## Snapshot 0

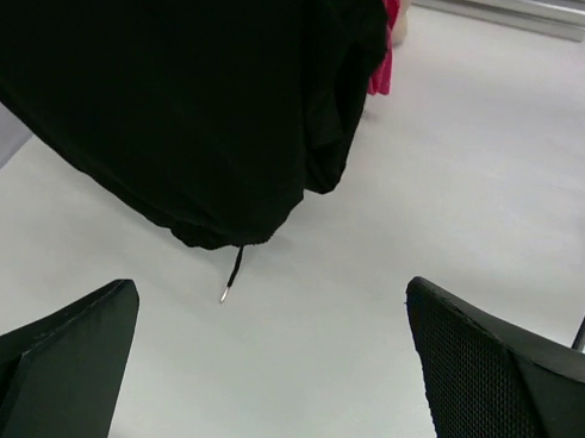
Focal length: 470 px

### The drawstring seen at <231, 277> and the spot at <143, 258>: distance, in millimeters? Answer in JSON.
{"estimate_mm": 111}

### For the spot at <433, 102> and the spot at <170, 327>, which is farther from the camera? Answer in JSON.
{"estimate": "spot at <433, 102>"}

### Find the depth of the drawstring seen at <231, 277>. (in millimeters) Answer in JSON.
{"estimate_mm": 507}

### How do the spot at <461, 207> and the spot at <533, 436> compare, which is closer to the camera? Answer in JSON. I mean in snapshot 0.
{"estimate": "spot at <533, 436>"}

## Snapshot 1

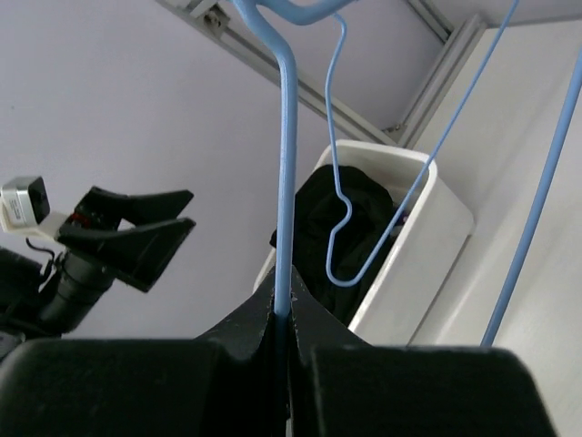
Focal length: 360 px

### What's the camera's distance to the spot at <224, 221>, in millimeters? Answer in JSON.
{"estimate_mm": 762}

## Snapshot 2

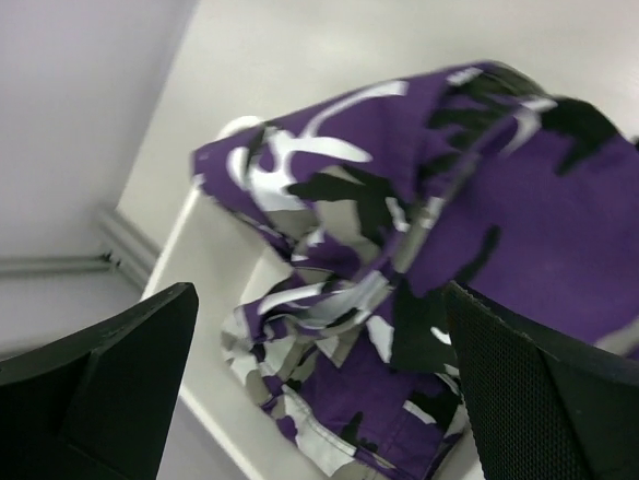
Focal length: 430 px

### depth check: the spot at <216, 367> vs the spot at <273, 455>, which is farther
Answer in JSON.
{"estimate": "spot at <216, 367>"}

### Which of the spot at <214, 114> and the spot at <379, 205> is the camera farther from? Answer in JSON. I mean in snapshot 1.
{"estimate": "spot at <214, 114>"}

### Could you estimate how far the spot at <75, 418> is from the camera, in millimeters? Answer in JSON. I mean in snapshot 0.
{"estimate_mm": 102}

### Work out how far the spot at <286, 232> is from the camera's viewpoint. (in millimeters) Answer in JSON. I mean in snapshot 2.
{"estimate_mm": 334}

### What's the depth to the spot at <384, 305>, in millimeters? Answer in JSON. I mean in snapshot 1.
{"estimate_mm": 481}

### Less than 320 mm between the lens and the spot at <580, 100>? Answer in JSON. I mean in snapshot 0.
{"estimate": false}

